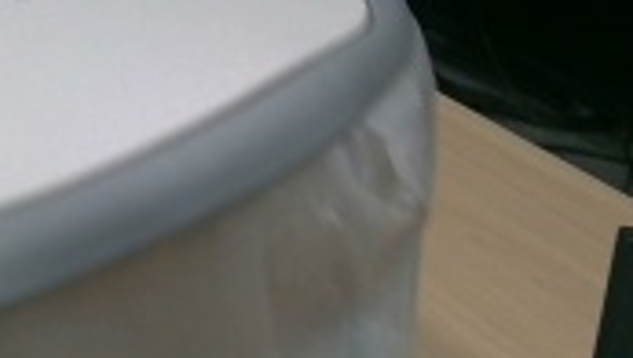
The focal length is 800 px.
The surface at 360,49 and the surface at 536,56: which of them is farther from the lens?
Probably the surface at 536,56.
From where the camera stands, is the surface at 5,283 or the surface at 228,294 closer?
Going with the surface at 5,283.
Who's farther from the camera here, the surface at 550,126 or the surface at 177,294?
The surface at 550,126 is the more distant one.
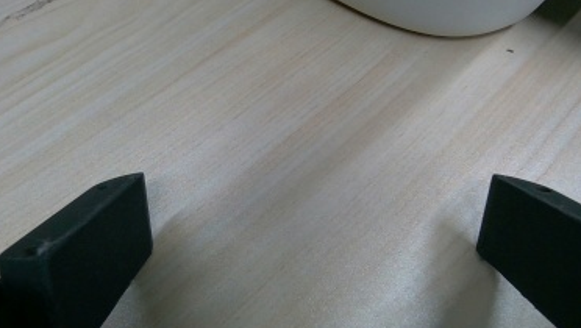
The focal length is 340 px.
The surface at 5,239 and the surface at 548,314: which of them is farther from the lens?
Probably the surface at 5,239.
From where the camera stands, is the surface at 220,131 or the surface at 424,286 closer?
Going with the surface at 424,286.
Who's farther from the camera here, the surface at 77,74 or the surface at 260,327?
The surface at 77,74 is the more distant one.
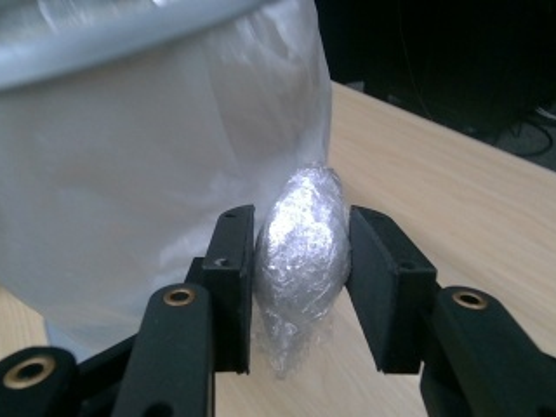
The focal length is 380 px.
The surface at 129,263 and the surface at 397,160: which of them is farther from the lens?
Probably the surface at 397,160.
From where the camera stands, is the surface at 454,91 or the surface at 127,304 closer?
Going with the surface at 127,304.
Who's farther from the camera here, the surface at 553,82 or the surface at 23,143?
The surface at 553,82 is the more distant one.
